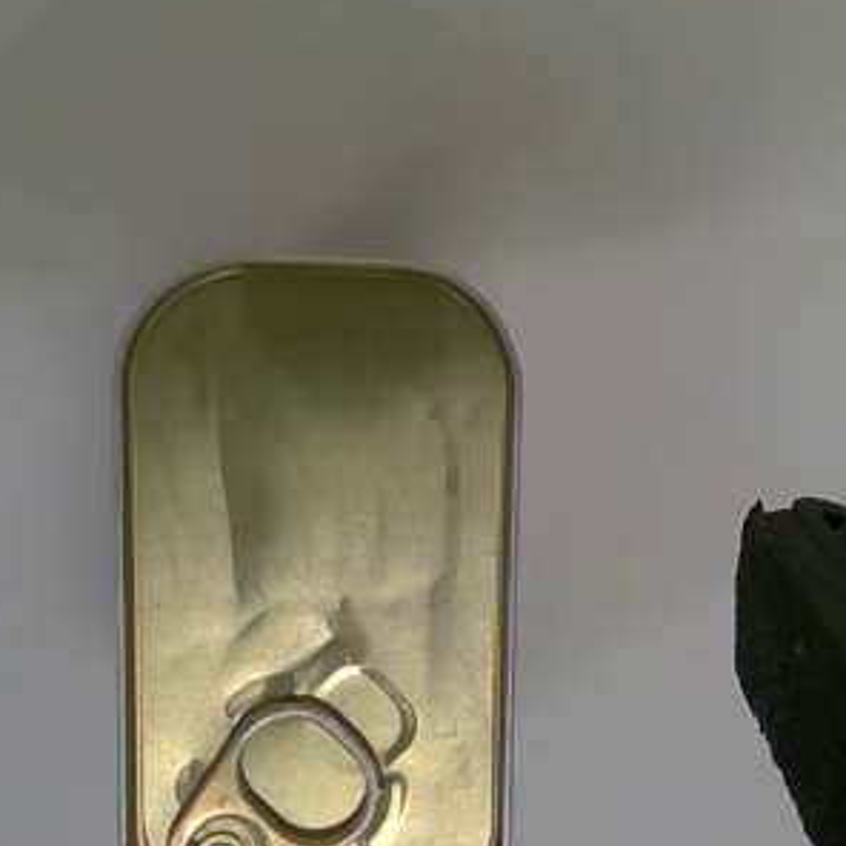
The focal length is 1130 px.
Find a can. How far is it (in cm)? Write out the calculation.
Pixel: (315, 407)
Edges: (124, 607), (510, 607)
Apparent span = 510 - 124 = 386 px
Physical span ≈ 5.5 cm
Distance = focal length × physical span / apparent span = 1130 × 5.5 / 386 = 16.1 cm
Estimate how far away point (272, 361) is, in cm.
15.6
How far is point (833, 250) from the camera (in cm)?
21.1
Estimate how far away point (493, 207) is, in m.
0.20
